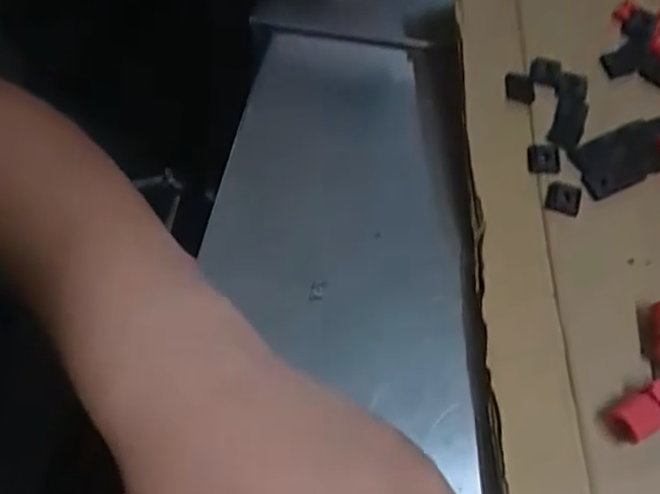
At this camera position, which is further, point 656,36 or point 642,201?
point 656,36

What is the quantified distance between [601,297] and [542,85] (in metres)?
0.108

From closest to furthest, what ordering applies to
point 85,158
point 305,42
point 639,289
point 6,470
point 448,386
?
point 639,289 → point 85,158 → point 305,42 → point 6,470 → point 448,386

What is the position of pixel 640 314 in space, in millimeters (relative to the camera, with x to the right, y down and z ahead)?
(127, 27, 265)

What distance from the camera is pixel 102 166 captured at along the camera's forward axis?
0.983 ft

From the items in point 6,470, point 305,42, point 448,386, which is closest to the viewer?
point 305,42

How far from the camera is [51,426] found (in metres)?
0.429

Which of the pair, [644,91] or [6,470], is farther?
[6,470]

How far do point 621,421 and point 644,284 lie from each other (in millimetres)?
65

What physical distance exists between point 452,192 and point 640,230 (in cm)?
22.4

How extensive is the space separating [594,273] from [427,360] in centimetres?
38.1

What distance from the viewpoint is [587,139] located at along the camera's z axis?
304 millimetres

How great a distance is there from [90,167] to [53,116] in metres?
0.052

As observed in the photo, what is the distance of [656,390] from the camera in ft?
0.780

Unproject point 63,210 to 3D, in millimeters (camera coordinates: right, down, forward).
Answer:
(-113, -15, 274)

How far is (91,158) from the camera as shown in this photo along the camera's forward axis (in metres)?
0.304

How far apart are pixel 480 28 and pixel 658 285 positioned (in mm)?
151

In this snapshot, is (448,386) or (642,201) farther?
(448,386)

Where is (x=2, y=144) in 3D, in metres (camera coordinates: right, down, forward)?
(-0.156, -0.049, 0.310)

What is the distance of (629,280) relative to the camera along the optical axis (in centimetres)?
27.6

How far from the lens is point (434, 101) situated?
407 millimetres

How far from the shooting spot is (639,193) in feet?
0.962

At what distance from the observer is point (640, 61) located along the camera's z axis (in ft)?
1.066
